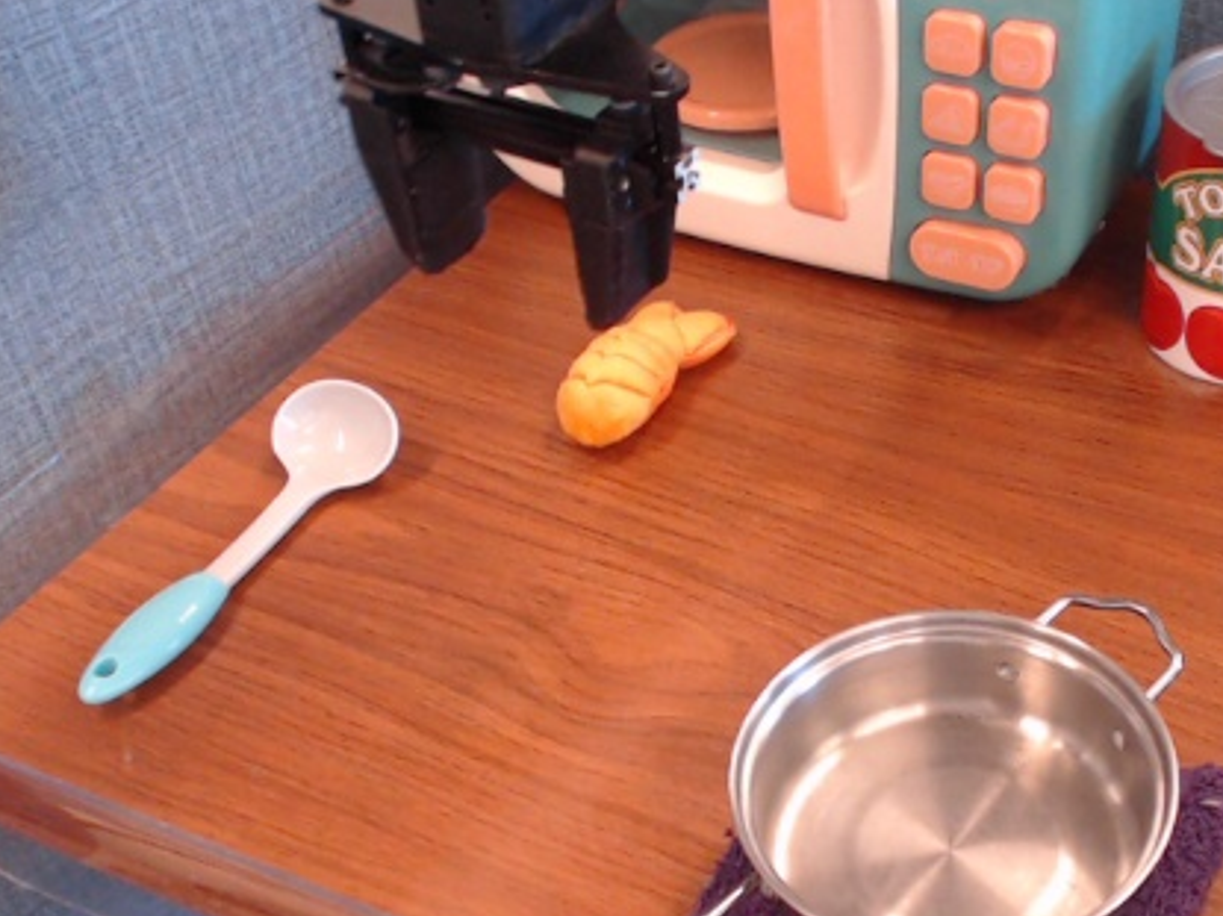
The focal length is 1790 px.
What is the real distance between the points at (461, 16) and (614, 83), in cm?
3.8
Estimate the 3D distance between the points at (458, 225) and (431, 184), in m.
0.017
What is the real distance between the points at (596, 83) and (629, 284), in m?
0.050
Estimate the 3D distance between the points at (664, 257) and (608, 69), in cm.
5.6
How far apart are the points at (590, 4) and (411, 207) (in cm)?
7.1
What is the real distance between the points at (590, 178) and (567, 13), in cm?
3.9
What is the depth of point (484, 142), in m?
0.435
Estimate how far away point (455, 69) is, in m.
0.411
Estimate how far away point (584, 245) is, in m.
0.429
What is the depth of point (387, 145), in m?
0.439
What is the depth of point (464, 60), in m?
0.410
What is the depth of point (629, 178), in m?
0.414
